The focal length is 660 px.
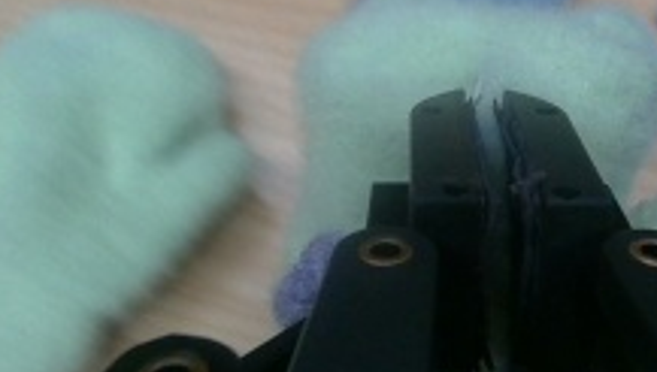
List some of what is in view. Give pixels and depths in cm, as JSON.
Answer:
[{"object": "green mitten", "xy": [488, 68], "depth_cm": 9.4}]

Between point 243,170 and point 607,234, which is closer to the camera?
point 607,234

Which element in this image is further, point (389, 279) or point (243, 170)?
point (243, 170)

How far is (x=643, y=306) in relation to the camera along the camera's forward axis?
5.9 centimetres

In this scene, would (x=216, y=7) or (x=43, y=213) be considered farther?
(x=216, y=7)

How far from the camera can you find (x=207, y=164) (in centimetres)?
16.9

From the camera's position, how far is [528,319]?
0.075 m

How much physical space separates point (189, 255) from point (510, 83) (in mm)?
110

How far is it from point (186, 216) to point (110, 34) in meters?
0.056

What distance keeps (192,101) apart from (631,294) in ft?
0.447

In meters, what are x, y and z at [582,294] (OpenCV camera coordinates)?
(0.029, 0.012, 0.073)

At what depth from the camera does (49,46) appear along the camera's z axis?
185 millimetres

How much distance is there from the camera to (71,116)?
175mm

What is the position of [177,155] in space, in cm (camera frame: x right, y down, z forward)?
(-3.7, -0.8, 17.0)

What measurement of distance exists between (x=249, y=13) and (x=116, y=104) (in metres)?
0.065

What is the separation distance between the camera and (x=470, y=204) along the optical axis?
0.235 ft

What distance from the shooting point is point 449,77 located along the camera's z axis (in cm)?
9.6

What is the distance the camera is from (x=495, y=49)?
0.094m
